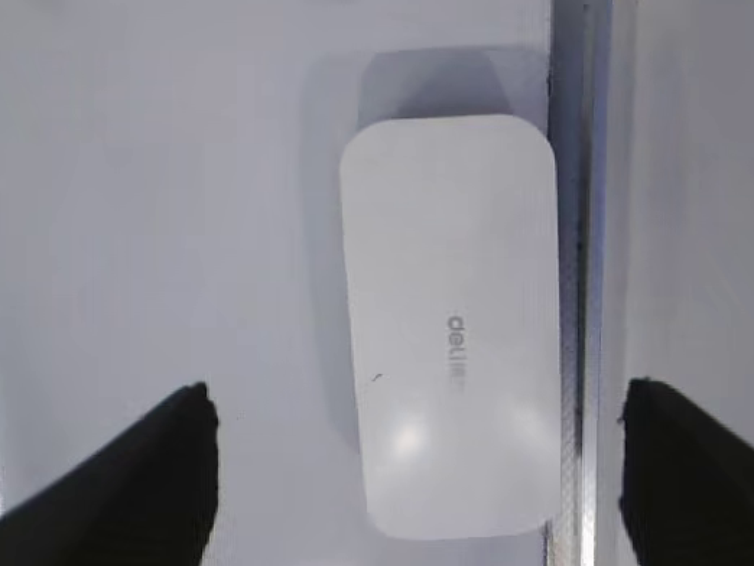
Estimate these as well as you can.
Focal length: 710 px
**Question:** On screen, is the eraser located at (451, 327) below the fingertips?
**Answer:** no

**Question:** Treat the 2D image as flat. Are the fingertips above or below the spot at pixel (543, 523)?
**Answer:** above

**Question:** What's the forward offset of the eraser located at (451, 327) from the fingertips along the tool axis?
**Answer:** about 9.4 centimeters

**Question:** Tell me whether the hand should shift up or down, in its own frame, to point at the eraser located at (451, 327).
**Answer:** down

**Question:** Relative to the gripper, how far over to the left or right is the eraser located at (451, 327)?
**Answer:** right by 1.2 centimeters

